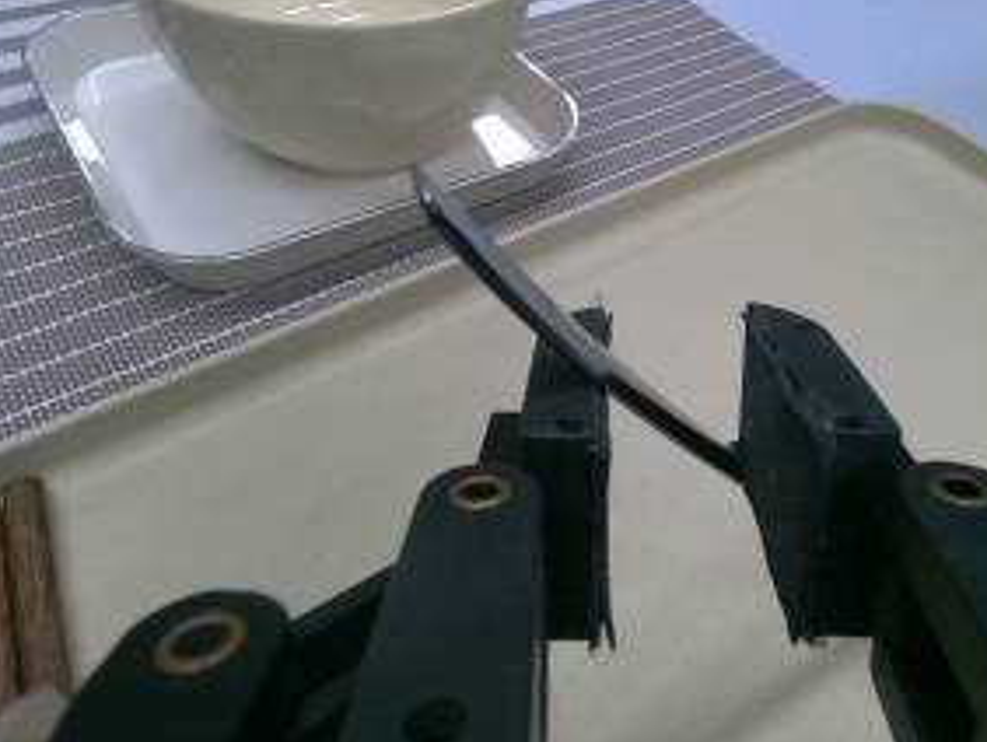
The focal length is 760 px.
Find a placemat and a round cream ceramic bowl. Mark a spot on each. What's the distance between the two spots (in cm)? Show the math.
Placemat: pixel (19, 320), depth ≈ 19.6 cm
Round cream ceramic bowl: pixel (393, 22), depth ≈ 19.1 cm
Gap in the image plane ≈ 12.4 cm
Depth gap = 19.6 − 19.1 = 0.5 cm
Distance = √(gap in the image plane² + depth gap²) = √(12.4² + 0.5²) = 12.4 cm
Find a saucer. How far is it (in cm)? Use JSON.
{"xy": [229, 215], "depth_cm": 23.1}
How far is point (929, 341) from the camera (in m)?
0.233
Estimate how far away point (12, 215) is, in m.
0.221
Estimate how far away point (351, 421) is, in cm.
18.6
